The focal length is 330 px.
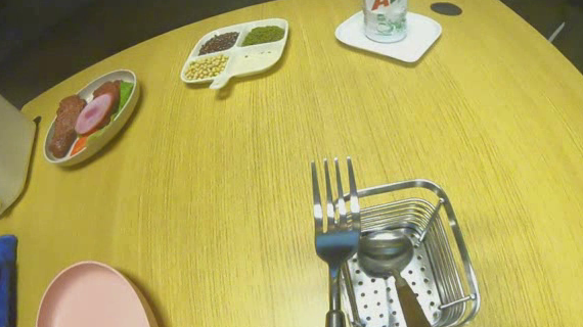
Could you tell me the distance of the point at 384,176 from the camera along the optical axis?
0.306m

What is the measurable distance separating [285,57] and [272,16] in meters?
0.175

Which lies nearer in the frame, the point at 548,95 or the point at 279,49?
the point at 548,95

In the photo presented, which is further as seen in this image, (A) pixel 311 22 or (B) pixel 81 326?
(A) pixel 311 22

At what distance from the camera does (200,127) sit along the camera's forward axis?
41.2cm

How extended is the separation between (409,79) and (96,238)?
447 millimetres

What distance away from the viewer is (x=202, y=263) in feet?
0.982

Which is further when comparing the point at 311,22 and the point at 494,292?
the point at 311,22

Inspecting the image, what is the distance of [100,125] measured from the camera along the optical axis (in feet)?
1.438

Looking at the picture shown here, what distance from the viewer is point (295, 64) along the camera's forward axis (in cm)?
44.3

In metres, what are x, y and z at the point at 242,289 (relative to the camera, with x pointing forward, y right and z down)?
(0.273, -0.047, 0.127)

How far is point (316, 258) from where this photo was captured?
27.6cm

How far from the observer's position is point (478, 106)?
0.332 metres

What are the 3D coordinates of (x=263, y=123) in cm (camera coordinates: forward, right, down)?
(38.6, -3.4, -5.5)

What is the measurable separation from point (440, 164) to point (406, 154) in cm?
3.5

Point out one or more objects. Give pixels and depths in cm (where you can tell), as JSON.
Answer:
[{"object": "spoon", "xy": [407, 300]}, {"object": "wire cutlery holder", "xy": [461, 273]}, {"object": "fork", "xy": [334, 237]}, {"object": "tabletop", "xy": [497, 120], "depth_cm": 31.6}]

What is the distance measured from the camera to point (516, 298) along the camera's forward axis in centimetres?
20.5

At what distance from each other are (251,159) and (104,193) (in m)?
0.215
